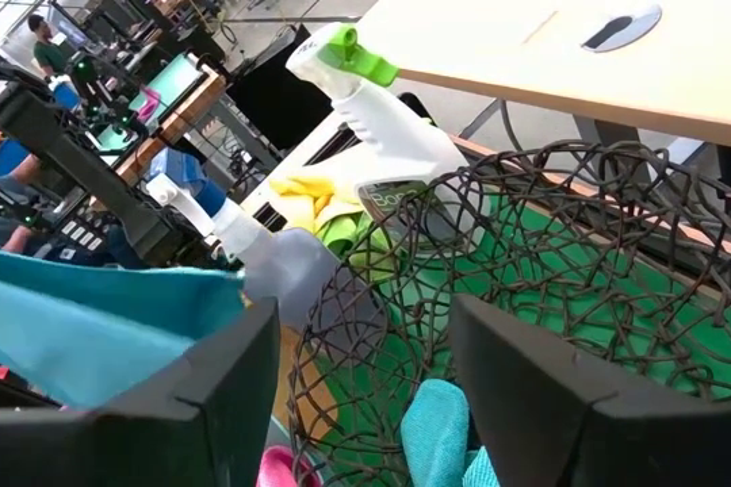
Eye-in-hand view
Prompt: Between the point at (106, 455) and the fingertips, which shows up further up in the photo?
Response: the fingertips

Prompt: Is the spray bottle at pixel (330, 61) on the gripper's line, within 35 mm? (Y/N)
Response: N

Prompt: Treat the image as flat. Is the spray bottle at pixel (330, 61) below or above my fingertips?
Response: above

